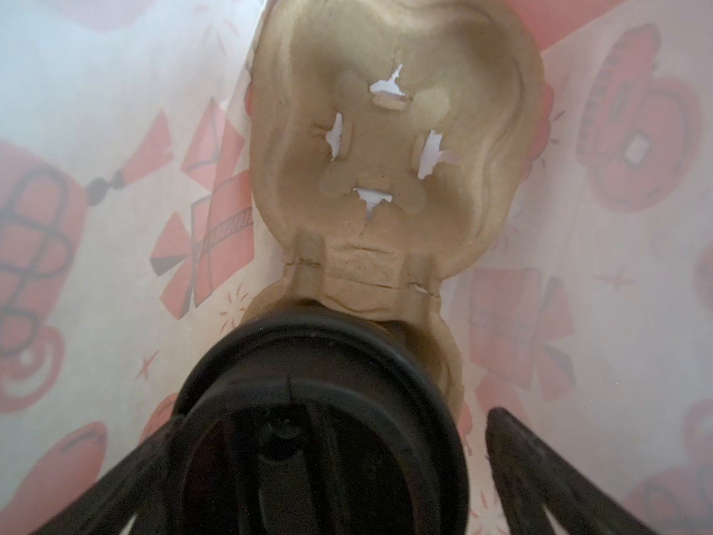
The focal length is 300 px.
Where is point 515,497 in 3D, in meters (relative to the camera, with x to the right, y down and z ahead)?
(0.044, 0.059, 0.089)

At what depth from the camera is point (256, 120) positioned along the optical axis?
13.3 cm

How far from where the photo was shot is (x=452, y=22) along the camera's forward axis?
124mm

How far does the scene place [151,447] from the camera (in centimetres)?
7.8

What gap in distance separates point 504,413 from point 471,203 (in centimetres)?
8.2

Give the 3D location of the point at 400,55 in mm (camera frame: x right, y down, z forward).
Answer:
(18, -86, 130)

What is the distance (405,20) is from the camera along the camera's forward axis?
0.124 meters

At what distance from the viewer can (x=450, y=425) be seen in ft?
0.305

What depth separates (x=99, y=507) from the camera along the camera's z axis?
6.0 cm

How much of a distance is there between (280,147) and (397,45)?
0.064 meters

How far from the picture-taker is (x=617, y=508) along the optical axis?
0.064 metres

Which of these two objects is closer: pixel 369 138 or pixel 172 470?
pixel 172 470

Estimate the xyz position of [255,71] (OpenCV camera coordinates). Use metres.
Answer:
(-0.046, -0.082, 0.131)

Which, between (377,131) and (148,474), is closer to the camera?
(148,474)

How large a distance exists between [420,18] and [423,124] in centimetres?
3.8

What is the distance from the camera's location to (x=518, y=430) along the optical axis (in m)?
0.088

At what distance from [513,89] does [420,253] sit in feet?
0.249

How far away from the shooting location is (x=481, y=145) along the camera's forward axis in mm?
137

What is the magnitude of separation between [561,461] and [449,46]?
0.141 metres

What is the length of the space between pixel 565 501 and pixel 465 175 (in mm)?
111
